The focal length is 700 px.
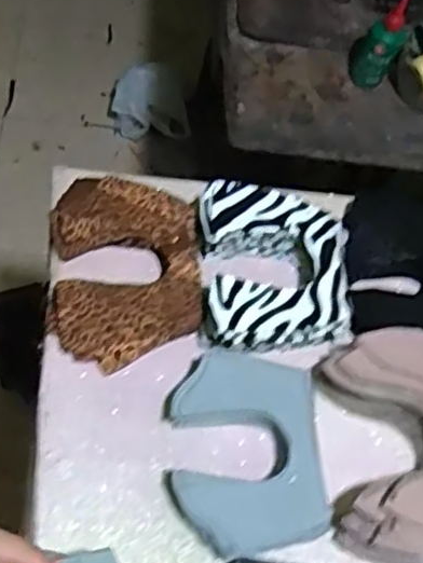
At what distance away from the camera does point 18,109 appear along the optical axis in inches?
65.65

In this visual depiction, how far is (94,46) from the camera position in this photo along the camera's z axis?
5.908 ft

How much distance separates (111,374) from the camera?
23.77 inches

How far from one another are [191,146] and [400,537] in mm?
1180

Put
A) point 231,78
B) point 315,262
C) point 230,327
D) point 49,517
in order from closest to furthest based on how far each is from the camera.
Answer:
point 49,517, point 230,327, point 315,262, point 231,78

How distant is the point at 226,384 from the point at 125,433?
9.3 cm

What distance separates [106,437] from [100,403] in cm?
3.0

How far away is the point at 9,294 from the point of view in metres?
1.331

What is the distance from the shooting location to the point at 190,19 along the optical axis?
1853 millimetres

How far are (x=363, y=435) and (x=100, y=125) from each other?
120.2 centimetres

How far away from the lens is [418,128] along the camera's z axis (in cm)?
84.2

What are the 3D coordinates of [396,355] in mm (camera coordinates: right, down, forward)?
(154, 62, 604)

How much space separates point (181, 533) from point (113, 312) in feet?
0.619

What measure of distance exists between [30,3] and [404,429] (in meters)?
1.619

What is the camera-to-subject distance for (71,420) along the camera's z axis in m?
0.574

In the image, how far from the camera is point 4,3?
1.799m

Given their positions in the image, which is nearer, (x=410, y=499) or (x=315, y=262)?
(x=410, y=499)

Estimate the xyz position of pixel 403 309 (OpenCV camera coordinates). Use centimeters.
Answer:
(18.3, 2.6, 69.6)

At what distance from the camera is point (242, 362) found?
601 mm

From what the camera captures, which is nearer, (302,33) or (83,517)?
(83,517)

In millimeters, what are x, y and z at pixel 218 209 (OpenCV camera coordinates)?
(5, -67, 650)

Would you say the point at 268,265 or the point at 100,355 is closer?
the point at 100,355

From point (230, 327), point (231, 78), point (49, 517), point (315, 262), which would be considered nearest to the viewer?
point (49, 517)
